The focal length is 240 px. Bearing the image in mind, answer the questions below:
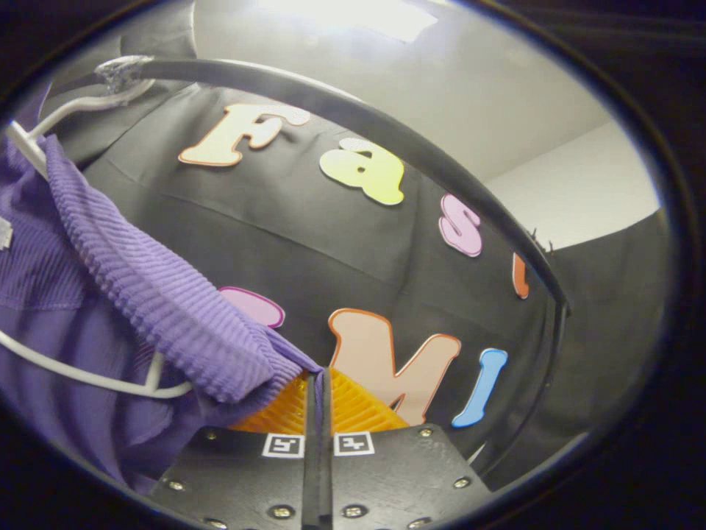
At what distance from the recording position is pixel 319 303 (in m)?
0.398

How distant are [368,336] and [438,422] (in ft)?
1.213

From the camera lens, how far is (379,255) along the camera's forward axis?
1.596 ft

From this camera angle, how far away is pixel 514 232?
0.125 metres

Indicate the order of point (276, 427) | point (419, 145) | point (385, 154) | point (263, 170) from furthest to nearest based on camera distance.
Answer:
point (385, 154) > point (263, 170) > point (419, 145) > point (276, 427)

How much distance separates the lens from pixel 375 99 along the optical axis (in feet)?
4.085

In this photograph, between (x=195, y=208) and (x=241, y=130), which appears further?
(x=241, y=130)

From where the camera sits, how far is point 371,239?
49.1 centimetres

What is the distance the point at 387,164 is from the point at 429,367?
23.66 inches

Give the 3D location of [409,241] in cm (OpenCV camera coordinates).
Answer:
(13.3, -6.1, 54.2)

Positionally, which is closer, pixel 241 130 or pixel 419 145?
pixel 419 145

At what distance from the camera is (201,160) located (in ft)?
1.313

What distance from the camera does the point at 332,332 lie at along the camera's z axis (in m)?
0.390

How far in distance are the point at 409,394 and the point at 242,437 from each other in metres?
0.463

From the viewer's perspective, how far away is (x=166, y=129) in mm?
380

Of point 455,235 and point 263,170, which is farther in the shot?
point 455,235

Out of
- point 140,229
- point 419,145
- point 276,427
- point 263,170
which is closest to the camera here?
point 276,427

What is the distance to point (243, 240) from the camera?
38.2cm

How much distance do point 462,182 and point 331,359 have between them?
0.362m

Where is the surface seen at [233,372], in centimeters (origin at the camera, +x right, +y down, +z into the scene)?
(-5.7, 6.1, 9.4)

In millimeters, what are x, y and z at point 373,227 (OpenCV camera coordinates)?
(45, -93, 508)

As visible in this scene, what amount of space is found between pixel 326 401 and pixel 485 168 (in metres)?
1.977

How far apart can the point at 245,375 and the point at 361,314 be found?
309 millimetres
